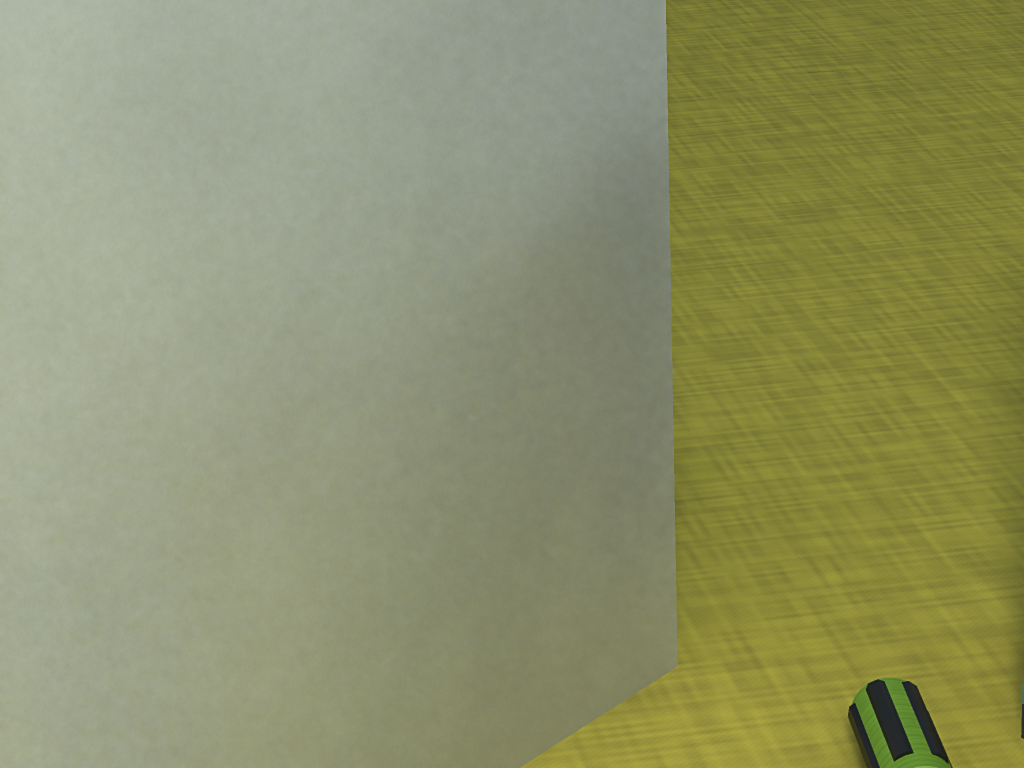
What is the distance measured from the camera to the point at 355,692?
0.72 metres

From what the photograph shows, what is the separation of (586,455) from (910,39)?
74.7cm

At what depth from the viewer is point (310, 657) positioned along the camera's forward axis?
70.6 cm

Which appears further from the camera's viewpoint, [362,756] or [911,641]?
[911,641]

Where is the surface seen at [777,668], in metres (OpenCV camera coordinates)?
(0.075, 0.081, 0.835)

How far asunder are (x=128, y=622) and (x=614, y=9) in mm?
210

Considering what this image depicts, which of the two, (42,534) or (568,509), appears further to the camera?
(568,509)

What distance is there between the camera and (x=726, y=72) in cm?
143.4

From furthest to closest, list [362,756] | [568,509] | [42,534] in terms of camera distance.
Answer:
[568,509] > [362,756] > [42,534]

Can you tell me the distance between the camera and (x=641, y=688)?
82.6cm

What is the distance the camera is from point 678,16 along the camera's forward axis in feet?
5.06

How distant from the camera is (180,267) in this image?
25.35 inches

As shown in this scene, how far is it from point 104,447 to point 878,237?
0.61m

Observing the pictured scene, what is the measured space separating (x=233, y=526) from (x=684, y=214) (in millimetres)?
578

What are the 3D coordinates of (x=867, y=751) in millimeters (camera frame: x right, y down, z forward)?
(92, 95, 759)

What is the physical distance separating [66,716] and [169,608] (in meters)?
0.04

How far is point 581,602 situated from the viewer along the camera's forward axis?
79.3cm

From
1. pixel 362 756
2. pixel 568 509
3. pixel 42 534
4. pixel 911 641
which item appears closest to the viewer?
pixel 42 534

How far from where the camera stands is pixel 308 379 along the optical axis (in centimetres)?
68.5

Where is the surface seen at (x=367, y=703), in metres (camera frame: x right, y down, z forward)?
(-0.036, 0.079, 0.728)

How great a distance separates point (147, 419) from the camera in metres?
0.65

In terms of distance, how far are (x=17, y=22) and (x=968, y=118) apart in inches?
32.08
